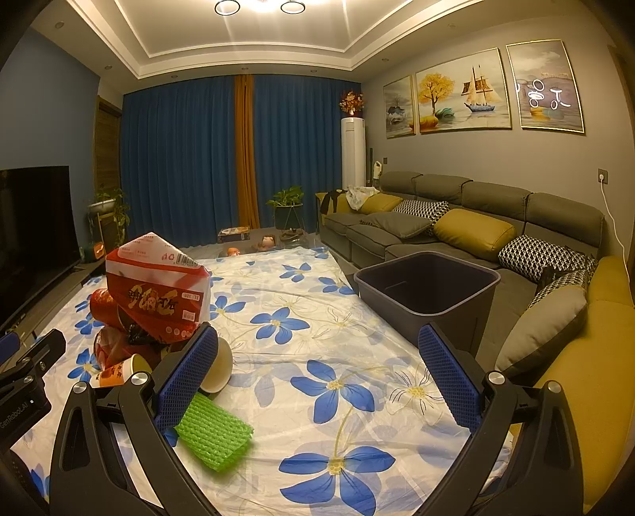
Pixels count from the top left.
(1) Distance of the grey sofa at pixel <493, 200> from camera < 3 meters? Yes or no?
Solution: yes
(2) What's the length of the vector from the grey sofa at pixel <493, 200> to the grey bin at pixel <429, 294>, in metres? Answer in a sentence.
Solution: Going straight from the grey sofa at pixel <493, 200> to the grey bin at pixel <429, 294> covers 1.52 meters.
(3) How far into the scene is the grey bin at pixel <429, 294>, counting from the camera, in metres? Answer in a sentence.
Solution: Relative to the camera, the grey bin at pixel <429, 294> sits at a depth of 0.56 meters.
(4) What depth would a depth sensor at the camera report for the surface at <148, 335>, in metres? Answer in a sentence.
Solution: The range from the camera to the surface at <148, 335> is 0.26 meters.
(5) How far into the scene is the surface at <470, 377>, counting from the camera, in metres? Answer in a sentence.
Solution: The distance between the lens and the surface at <470, 377> is 0.06 meters.
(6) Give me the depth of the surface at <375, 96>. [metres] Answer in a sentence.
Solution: From the lens, the surface at <375, 96> is about 2.92 meters away.
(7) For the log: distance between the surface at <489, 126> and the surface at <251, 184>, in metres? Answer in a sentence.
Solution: Going straight from the surface at <489, 126> to the surface at <251, 184> covers 2.92 meters.
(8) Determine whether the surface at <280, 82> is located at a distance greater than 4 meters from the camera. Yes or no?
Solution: no
